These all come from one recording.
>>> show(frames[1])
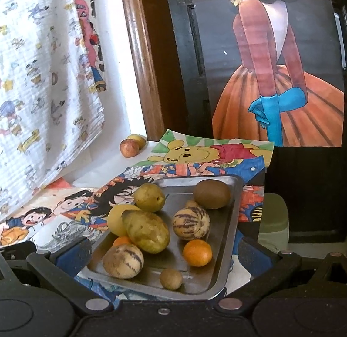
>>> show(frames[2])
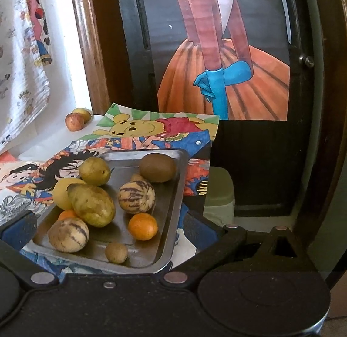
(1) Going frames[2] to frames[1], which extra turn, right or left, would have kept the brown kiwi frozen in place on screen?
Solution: right
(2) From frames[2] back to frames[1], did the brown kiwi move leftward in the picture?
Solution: no
